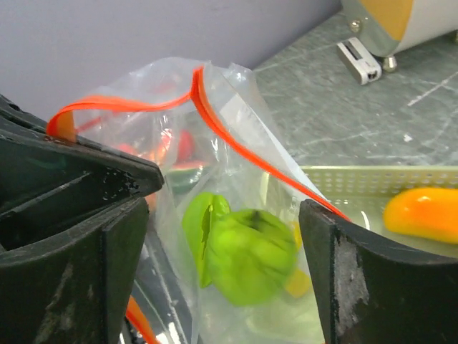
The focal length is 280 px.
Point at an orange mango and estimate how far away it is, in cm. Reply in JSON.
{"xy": [422, 211], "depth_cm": 34.4}
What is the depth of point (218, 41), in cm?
56.5
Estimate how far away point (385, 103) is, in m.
0.480
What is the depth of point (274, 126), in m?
0.519
